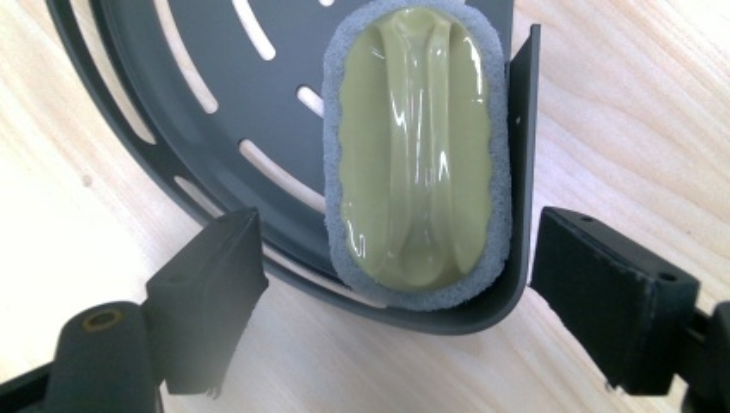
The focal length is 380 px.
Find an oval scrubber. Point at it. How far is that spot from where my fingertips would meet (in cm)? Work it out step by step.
Where the fingertips would meet: at (394, 228), depth: about 11.2 cm
Oval scrubber: at (417, 164), depth: about 13.5 cm
Ahead = object depth - fingertip depth = 13.5 - 11.2 = 2.3 cm
Right of the fingertips: about 1.0 cm
Down from the fingertips: about -2.2 cm
Straight-line distance = sqrt(ahead^2 + right^2 + down^2) = sqrt(2.3^2 + 1.0^2 + (-2.2)^2) = 3.3 cm
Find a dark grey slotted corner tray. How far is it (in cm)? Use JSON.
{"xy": [262, 116], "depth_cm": 19.1}
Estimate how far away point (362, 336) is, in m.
0.188
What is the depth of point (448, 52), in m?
0.142
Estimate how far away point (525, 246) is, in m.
0.143
